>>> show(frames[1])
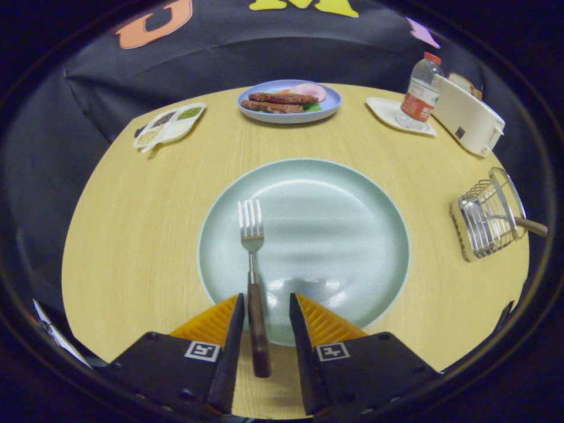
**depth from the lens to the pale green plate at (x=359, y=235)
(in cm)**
approx. 18.5 cm

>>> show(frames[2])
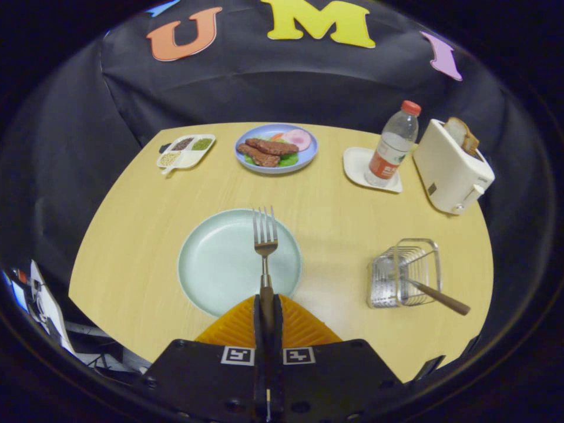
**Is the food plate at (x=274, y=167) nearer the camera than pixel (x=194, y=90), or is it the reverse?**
the food plate at (x=274, y=167)

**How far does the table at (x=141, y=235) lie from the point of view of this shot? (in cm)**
approx. 33.3 cm

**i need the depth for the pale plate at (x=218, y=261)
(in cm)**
approx. 29.6 cm

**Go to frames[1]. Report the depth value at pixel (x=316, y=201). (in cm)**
approx. 20.8 cm

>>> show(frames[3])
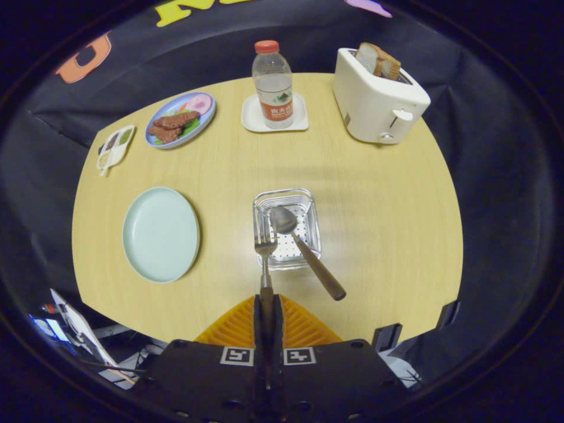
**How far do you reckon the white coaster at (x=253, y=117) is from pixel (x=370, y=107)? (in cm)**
approx. 24.9 cm

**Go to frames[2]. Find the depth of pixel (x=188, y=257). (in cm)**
approx. 29.0 cm

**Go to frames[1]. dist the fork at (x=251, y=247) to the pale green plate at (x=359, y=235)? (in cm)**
approx. 11.2 cm

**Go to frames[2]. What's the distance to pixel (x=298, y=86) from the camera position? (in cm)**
approx. 48.8 cm

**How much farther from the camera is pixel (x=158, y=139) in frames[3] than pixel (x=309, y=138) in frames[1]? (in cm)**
8.2 cm

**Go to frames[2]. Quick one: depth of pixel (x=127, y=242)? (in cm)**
approx. 32.2 cm

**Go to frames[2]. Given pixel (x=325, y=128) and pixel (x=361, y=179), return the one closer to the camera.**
pixel (x=361, y=179)

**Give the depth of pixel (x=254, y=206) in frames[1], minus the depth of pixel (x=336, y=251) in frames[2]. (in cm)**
-10.0 cm

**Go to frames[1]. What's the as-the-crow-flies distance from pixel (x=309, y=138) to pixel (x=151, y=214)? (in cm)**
approx. 26.9 cm

